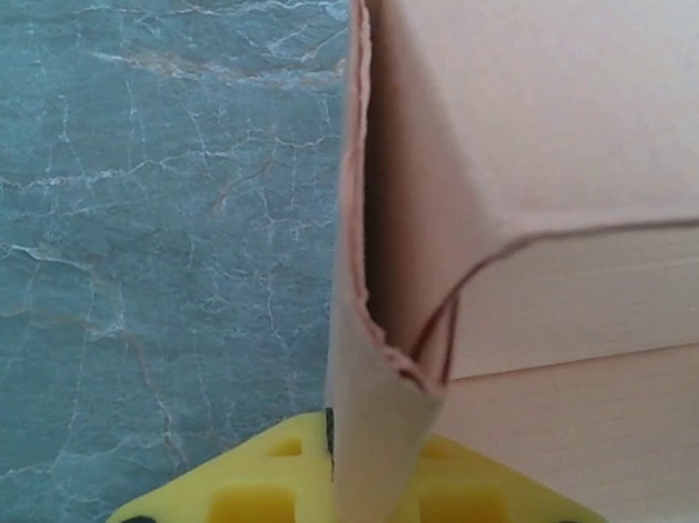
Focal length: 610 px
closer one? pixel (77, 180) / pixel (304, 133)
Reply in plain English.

Pixel (77, 180) is closer to the camera.

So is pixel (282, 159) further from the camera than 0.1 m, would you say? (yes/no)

Yes.

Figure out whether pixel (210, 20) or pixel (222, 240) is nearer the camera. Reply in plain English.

Pixel (222, 240) sits closer.

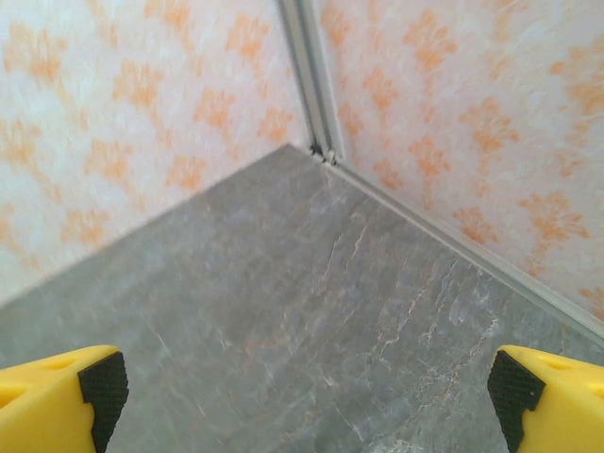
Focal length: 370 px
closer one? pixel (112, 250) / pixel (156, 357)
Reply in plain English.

Pixel (156, 357) is closer to the camera.

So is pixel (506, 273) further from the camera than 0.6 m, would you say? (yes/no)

No.

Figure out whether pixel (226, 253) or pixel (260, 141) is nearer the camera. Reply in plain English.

Pixel (226, 253) sits closer.

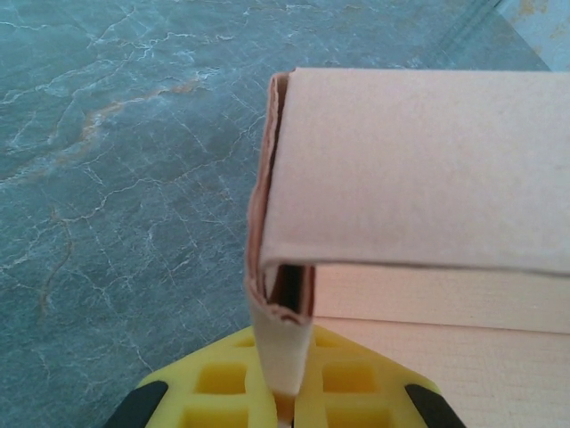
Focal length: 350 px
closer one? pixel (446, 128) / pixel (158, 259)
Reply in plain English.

Pixel (446, 128) is closer to the camera.

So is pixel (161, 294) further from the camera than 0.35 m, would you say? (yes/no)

No.

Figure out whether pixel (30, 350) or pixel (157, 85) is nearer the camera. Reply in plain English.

Pixel (30, 350) sits closer.

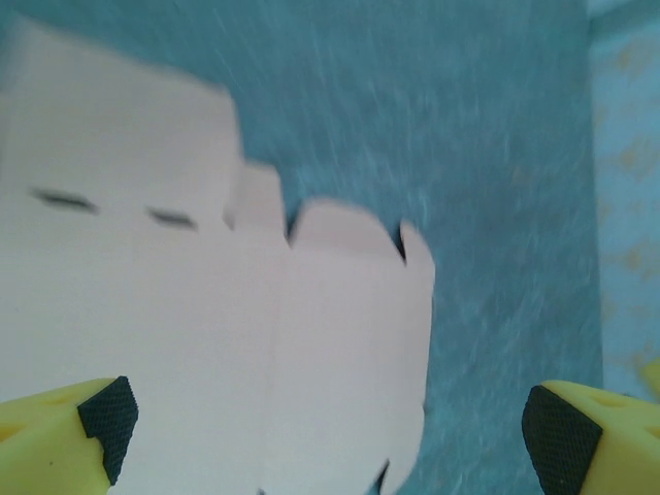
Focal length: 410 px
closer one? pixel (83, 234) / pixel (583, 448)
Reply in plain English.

Pixel (583, 448) is closer to the camera.

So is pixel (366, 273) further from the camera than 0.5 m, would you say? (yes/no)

No.

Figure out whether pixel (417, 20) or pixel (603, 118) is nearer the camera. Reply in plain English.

Pixel (417, 20) sits closer.

